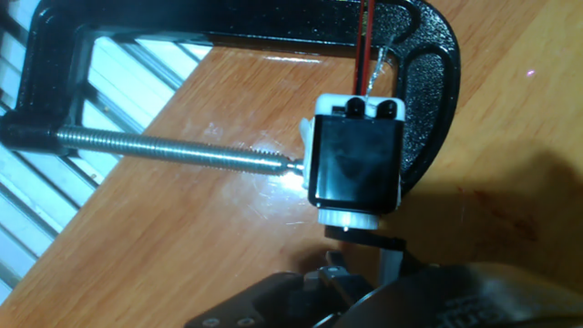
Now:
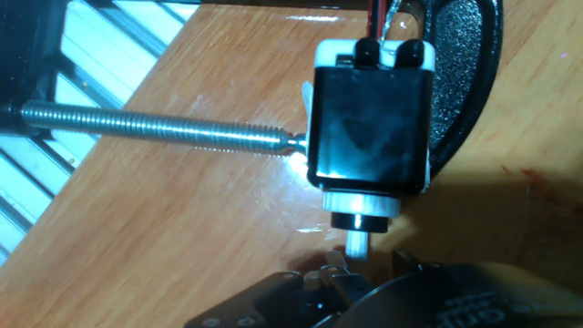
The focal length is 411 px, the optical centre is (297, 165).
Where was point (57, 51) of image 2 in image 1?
[85, 81]
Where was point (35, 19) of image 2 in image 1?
[70, 55]
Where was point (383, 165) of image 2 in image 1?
[366, 191]
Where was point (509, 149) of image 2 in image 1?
[464, 174]
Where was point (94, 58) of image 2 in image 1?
[118, 88]
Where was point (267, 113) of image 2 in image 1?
[268, 139]
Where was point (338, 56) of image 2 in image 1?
[333, 107]
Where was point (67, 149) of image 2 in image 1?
[92, 166]
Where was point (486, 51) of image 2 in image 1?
[447, 97]
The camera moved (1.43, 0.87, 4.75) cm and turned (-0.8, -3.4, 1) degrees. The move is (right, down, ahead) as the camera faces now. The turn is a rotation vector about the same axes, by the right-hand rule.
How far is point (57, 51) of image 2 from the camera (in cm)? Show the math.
Match in image 1: (85, 81)
Lens distortion: small
With the camera's turn undone = (85, 81) rotated by (0.8, 3.4, -1) degrees = (113, 81)
Parallax in x = 113 − 57 = 56 px
Pixels from centre = 113 − 297 = -184 px
Depth = (focal length × move right − pixels from centre × move ahead) / parallax = (411 × 1.43 − (-184) × 4.75) / 56 = (587.73 − (-874)) / 56 = 1461.73 / 56 = 26.1 cm
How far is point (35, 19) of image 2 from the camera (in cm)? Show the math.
Match in image 1: (70, 55)
Lens distortion: small
With the camera's turn undone = (70, 55) rotated by (0.8, 3.4, -1) degrees = (98, 56)
Parallax in x = 98 − 35 = 63 px
Pixels from centre = 98 − 297 = -199 px
Depth = (focal length × move right − pixels from centre × move ahead) / parallax = (411 × 1.43 − (-199) × 4.75) / 63 = (587.73 − (-945.25)) / 63 = 1532.98 / 63 = 24.3 cm
